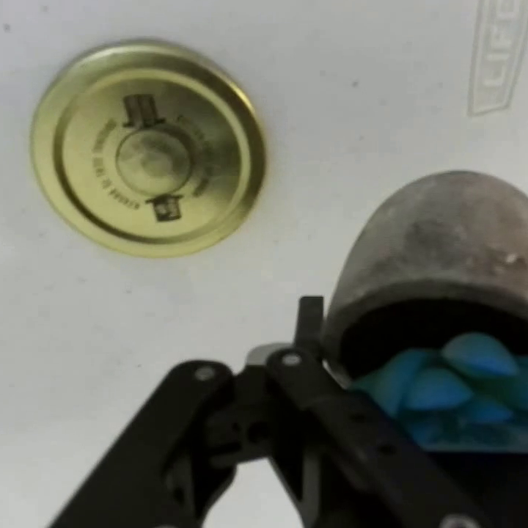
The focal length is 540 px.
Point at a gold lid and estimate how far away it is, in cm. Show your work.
Pixel: (150, 151)
Endpoints: (87, 236), (210, 64)
Apparent span = sqrt((210 - 87)^2 + (236 - 64)^2) = 211 px
True span ≈ 6.4 cm
Depth = focal length * true span / apparent span = 540 * 6.4 / 211 = 16.4 cm
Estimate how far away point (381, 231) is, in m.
0.129
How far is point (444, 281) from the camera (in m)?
0.106
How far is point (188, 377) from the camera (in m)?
0.112
